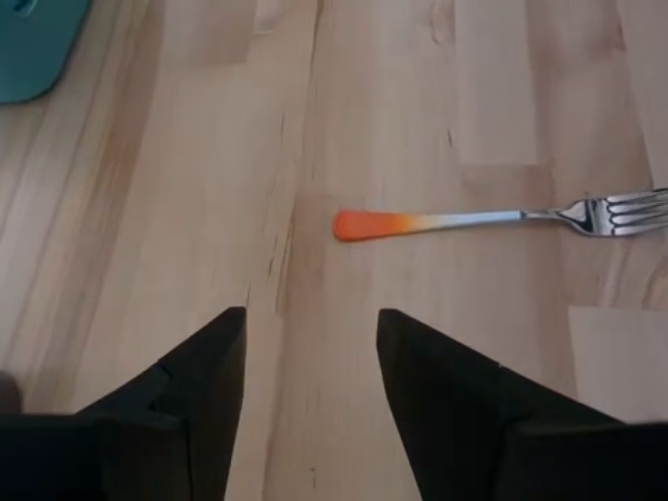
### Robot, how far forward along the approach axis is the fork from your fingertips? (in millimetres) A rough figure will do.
119 mm forward.

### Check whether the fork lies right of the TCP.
yep

